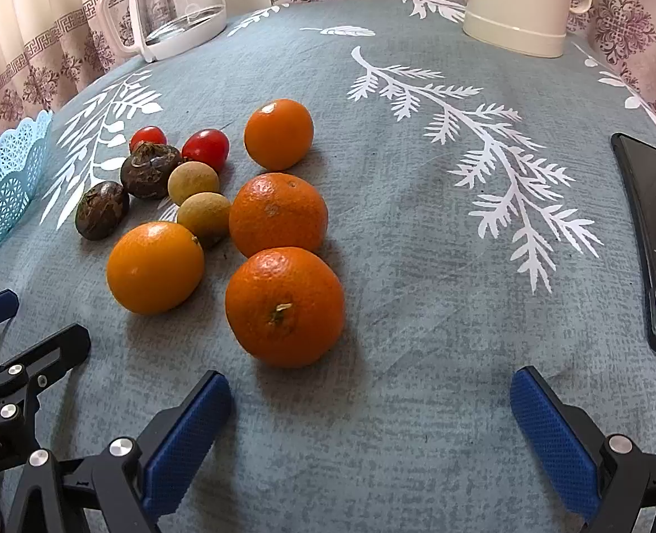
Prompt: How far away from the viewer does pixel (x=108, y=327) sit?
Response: about 13.7 cm

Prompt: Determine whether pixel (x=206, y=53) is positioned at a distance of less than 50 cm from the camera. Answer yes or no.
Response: yes

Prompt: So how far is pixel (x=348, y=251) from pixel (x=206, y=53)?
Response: about 37.6 cm

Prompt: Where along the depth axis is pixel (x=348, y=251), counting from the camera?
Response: about 14.2 cm

